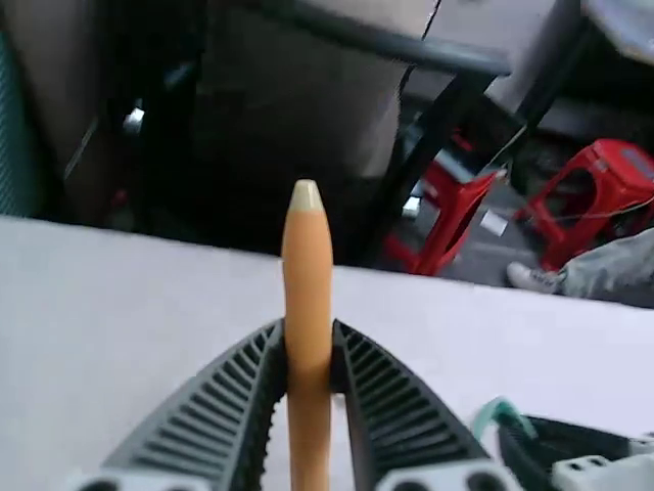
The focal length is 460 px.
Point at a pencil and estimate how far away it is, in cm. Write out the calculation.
Pixel: (308, 247)
Endpoints: (284, 335), (331, 335)
Size in the image = 331 - 284 = 47 px
Actual size ≈ 1.2 cm
Distance from the camera = focal length * actual size / size in the image = 460 * 1.2 / 47 = 11.7 cm
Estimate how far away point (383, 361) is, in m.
0.114
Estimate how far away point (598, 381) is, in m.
0.527
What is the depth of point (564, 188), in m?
1.887
